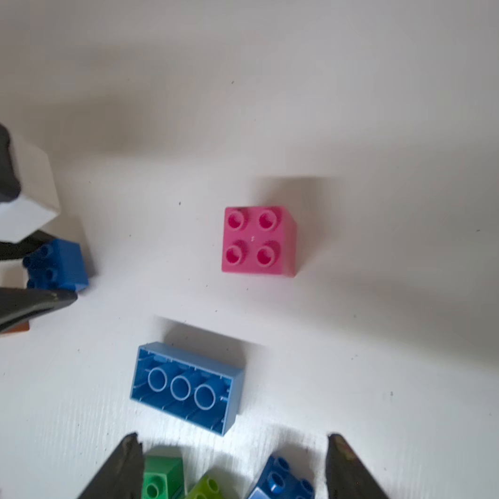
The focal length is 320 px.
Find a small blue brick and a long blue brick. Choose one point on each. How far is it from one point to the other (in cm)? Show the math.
Small blue brick: at (55, 266), depth ≈ 21.0 cm
Long blue brick: at (186, 386), depth ≈ 18.5 cm
Offset in the image plane ≈ 11.2 cm
Depth offset = 21.0 − 18.5 = 2.5 cm
Total distance = √(offset in the image plane² + depth offset²) = √(11.2² + 2.5²) = 11.5 cm
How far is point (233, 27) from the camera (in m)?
0.202
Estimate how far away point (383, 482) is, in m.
0.166
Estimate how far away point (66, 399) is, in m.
0.232
